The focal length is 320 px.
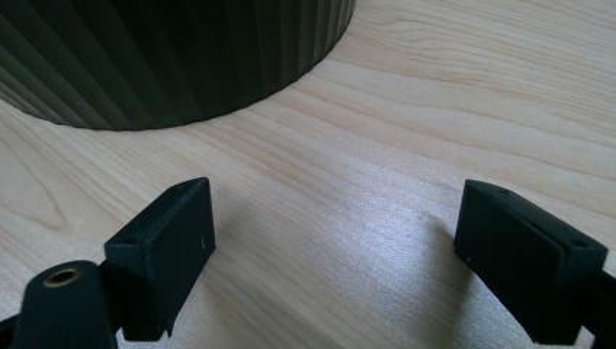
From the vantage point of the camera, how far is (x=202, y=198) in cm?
8.1

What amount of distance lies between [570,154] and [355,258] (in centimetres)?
9.3

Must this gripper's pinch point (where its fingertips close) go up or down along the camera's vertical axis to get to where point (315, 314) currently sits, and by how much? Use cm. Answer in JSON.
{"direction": "down", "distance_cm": 3.4}

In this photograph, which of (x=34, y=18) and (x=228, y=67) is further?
(x=228, y=67)

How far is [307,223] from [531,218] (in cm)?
6.1

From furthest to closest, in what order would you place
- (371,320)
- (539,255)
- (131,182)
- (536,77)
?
(536,77) → (131,182) → (371,320) → (539,255)

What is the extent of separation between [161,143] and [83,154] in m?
0.029

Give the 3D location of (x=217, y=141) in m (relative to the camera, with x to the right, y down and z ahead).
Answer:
(-0.034, -0.012, 0.120)

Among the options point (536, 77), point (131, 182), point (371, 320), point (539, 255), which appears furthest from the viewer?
point (536, 77)

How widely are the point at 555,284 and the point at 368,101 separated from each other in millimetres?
90

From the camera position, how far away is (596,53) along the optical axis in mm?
146

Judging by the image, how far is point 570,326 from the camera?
6.1 cm

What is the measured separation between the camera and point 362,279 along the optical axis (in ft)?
0.314

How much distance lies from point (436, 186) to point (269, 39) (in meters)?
0.077

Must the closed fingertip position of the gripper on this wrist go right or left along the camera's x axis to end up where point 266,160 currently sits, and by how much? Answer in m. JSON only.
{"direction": "left", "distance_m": 0.024}

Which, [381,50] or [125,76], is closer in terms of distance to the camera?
[125,76]

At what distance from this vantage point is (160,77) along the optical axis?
10.0 centimetres

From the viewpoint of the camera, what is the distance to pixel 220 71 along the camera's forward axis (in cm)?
10.6

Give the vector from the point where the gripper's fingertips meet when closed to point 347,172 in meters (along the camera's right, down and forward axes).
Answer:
(0.006, -0.007, 0.002)

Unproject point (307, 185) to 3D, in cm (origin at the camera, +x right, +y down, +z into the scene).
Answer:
(0.0, 0.4, 11.1)

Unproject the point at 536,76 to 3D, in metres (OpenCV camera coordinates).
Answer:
(0.101, -0.043, 0.138)

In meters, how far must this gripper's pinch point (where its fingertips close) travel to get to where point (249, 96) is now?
0.050

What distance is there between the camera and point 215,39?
0.313 feet

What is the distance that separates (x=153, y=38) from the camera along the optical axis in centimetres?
8.8

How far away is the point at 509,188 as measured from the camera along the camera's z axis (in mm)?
111

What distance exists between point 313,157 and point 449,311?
0.066m

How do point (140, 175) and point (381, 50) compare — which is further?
point (381, 50)
